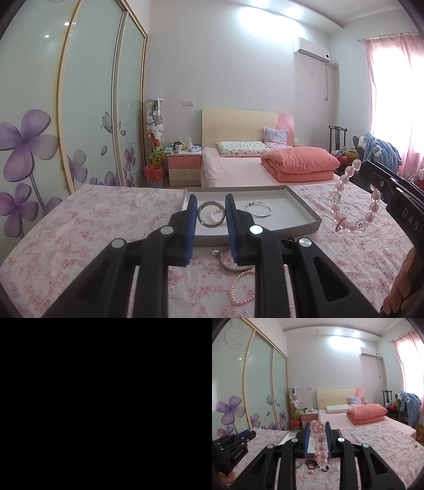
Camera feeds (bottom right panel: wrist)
The extra depth of the spot at pixel (366,368) over the loose pearl at (311,471) is 2.04 metres.
From where the picture was taken, the spot at pixel (354,352) is about 2.19 metres away.
Of the spot at pixel (283,376) and the spot at pixel (274,430), nearest the camera position is the spot at pixel (274,430).
From the lens, the spot at pixel (336,353) is about 2.22 metres away.
The spot at pixel (328,435) has a depth from the camera of 0.09 metres.
Between the loose pearl at (311,471) and the spot at pixel (317,372), the distance is 2.43 metres.
From the spot at pixel (366,368) to the spot at pixel (336,353) it is 1.13 metres.
A straight line from the spot at pixel (354,352) to the spot at pixel (328,435) would be 3.02 metres long.
